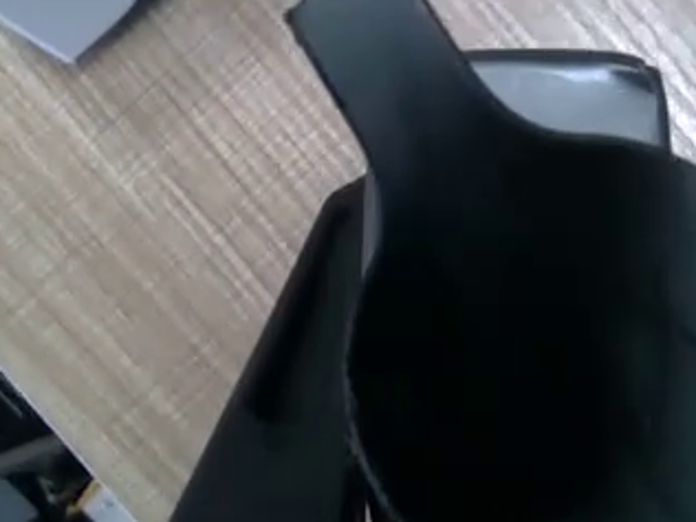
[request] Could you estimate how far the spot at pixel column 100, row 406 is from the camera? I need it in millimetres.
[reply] Its depth is about 196 mm.
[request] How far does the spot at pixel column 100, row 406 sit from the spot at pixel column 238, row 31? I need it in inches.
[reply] It's about 4.1 in.
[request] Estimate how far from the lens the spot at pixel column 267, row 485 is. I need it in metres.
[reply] It's about 0.079 m away.
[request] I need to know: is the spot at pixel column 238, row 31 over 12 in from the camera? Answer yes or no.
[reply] No
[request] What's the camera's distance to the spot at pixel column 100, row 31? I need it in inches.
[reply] Its depth is about 7.2 in.
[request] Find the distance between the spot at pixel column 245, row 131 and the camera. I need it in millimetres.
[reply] It's 187 mm away.
